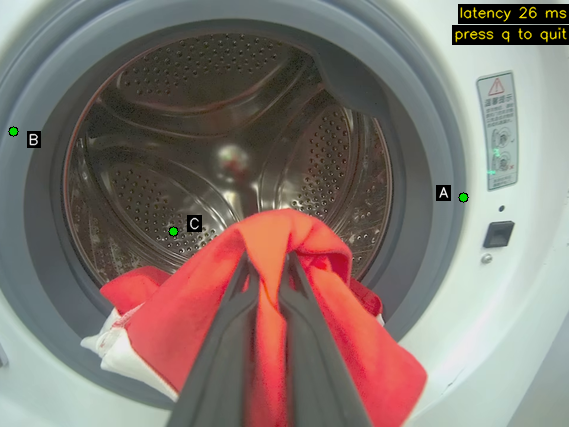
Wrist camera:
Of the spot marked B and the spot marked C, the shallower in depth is the spot marked B.
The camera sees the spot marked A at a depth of 210 millimetres.
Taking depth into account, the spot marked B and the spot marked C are 391 millimetres apart.
